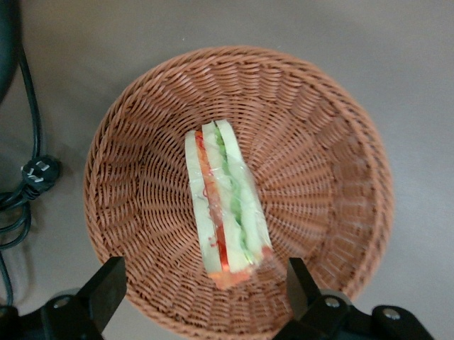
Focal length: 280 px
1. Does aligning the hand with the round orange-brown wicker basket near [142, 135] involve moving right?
no
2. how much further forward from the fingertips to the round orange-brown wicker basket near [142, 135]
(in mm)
144 millimeters
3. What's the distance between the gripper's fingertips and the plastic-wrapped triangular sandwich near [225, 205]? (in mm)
67 millimeters
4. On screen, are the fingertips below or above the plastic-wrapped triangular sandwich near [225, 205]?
below
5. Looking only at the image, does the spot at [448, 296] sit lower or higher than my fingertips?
lower
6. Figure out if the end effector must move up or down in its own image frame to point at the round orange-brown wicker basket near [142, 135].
up
